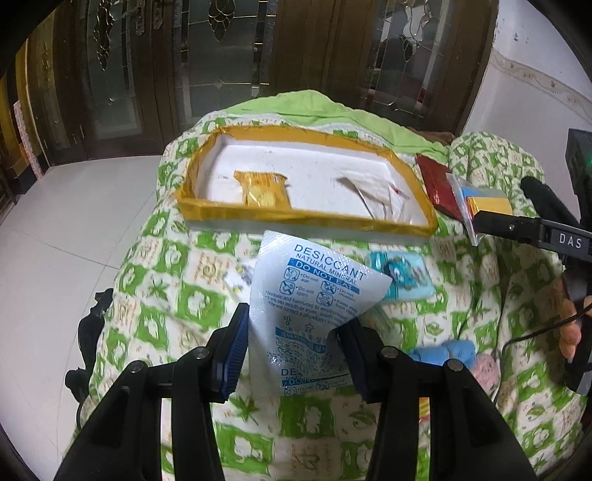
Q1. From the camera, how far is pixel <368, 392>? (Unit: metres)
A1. 0.062

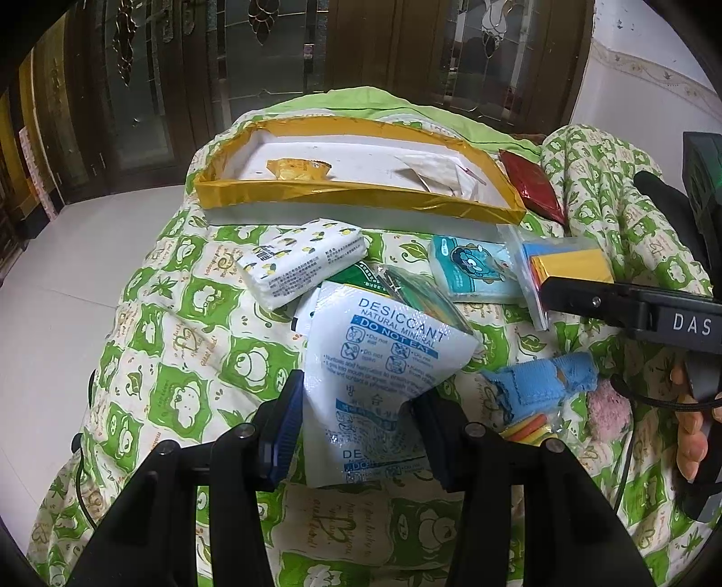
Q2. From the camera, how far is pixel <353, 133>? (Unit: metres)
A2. 0.322

